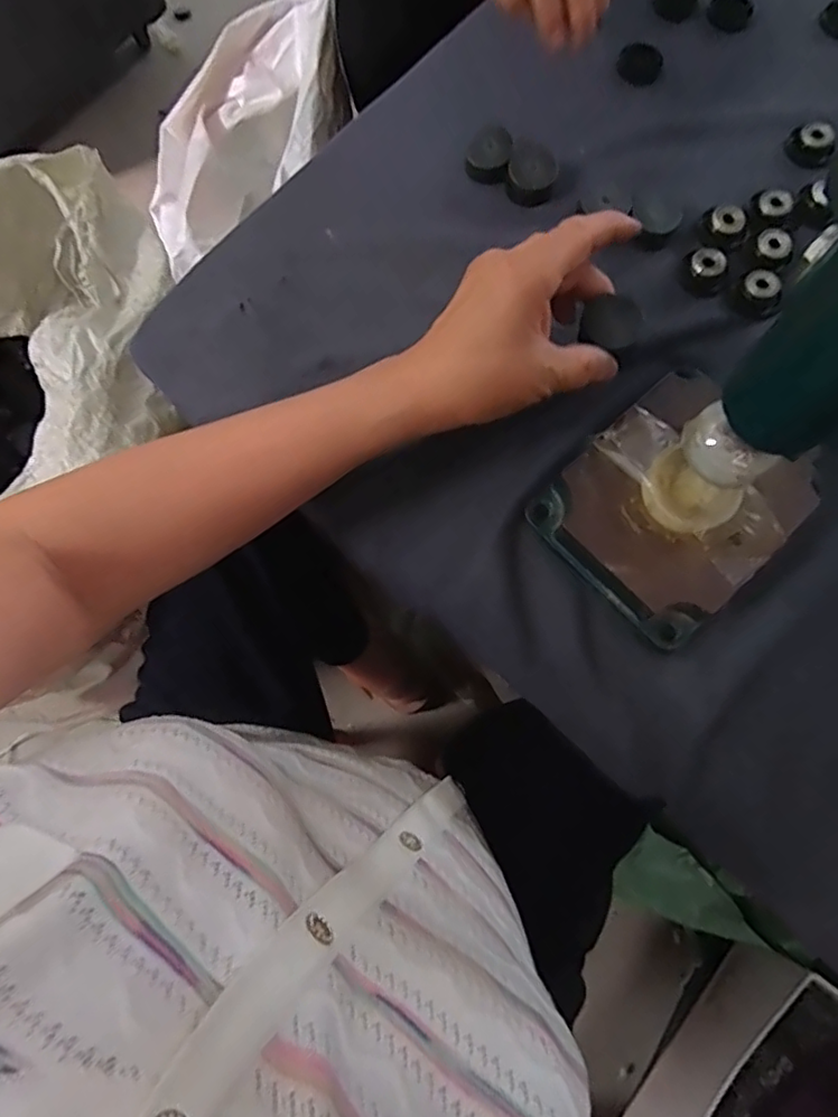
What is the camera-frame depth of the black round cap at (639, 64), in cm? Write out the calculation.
Edge pixels: (616, 64), (663, 64)
Actual size across the line of sight ≈ 3.5 cm
Size in the image = 663 - 616 = 47 px
Focal length ≈ 630 px
Distance from the camera = focal length · actual size / size in the image = 630 · 3.5 / 47 = 46.9 cm
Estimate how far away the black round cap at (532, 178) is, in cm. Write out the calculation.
Edge pixels: (531, 141), (531, 207)
Actual size across the line of sight ≈ 4.5 cm
Size in the image = 207 - 141 = 66 px
Distance from the camera = focal length · actual size / size in the image = 630 · 4.5 / 66 = 43.0 cm
